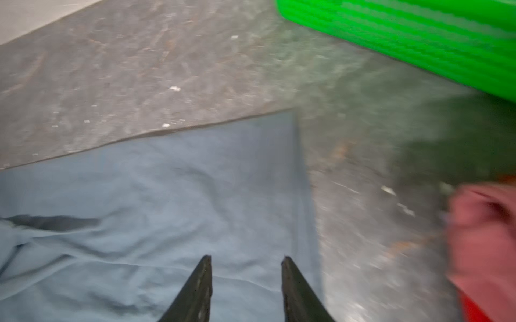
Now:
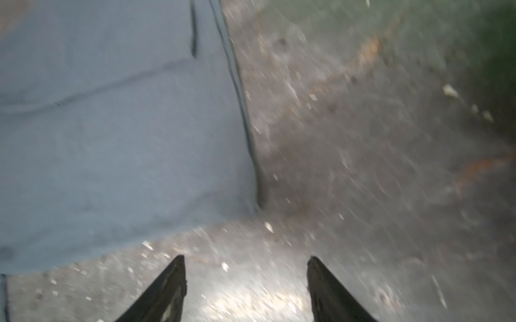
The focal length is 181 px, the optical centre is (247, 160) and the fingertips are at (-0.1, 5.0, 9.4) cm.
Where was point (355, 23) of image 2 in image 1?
[332, 130]
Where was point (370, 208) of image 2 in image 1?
[332, 265]
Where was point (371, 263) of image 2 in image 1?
[329, 304]
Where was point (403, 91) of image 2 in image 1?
[359, 185]
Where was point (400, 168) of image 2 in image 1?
[353, 238]
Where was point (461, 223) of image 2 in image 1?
[388, 283]
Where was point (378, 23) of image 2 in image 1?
[346, 134]
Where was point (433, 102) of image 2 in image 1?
[376, 196]
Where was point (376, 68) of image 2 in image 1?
[343, 164]
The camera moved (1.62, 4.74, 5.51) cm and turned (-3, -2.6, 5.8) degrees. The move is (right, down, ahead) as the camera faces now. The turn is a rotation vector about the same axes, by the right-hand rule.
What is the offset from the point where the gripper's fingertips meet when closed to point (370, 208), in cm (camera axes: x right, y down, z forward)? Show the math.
In image 1: (332, 265)
Lens distortion: small, but non-square pixels can throw off triangulation
Estimated depth ≈ 12.7 cm
Right of the camera ≈ 8.6 cm
Down from the camera ≈ 3.2 cm
From the fingertips = (right, down, depth) − fingertips = (8.6, 3.2, 12.7) − (-0.1, 5.0, 9.4) = (8.7, -1.8, 3.3) cm
Between the fingers? no
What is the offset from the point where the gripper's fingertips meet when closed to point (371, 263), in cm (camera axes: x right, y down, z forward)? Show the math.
In image 1: (329, 304)
Lens distortion: small
Corrected for the turn = (329, 304) rotated by (3, 2.6, -5.8) degrees = (349, 283)
Parallax in x = 349 − 371 = -22 px
Pixels from centre = 349 − 247 = 102 px
Depth = (focal length × move right − pixels from centre × move ahead) / parallax = (181 × 1.62 − 102 × 5.51) / (-22) = (293.22 − 562.02) / (-22) = -268.8 / (-22) = 12.2 cm
Right of the camera ≈ 8.3 cm
Down from the camera ≈ 6.5 cm
From the fingertips = (right, down, depth) − fingertips = (8.3, 6.5, 12.2) − (-0.1, 5.0, 9.4) = (8.4, 1.5, 2.8) cm
Between the fingers? no
